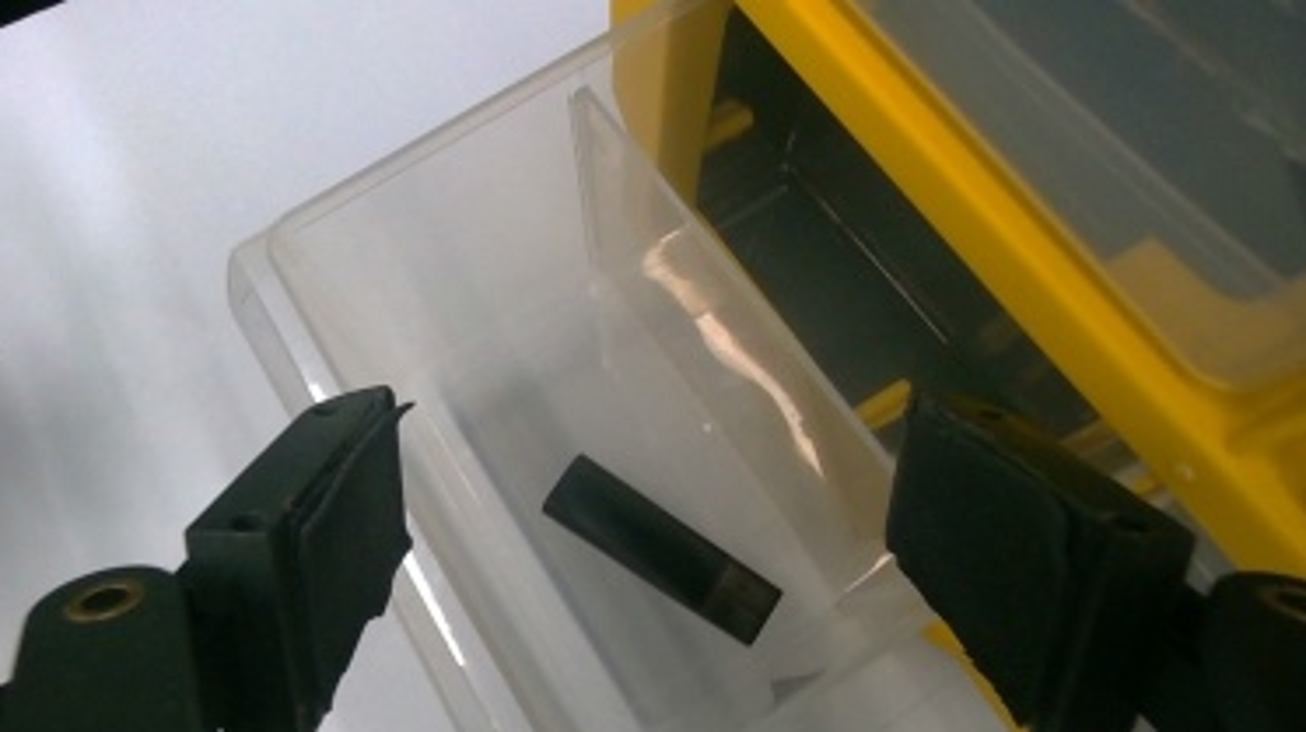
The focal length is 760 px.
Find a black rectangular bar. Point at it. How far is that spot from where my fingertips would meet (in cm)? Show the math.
Where the fingertips would meet: pixel (647, 464), depth ≈ 11.2 cm
Black rectangular bar: pixel (596, 506), depth ≈ 19.0 cm
Ahead = object depth - fingertip depth = 19.0 - 11.2 = 7.8 cm
Right of the fingertips ≈ -0.6 cm
Down from the fingertips ≈ 1.5 cm
Straight-line distance = √(ahead² + right² + down²) = √(7.8² + (-0.6)² + 1.5²) = 8.0 cm
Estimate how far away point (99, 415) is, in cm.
23.6
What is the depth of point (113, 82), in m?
0.279
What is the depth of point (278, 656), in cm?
6.9
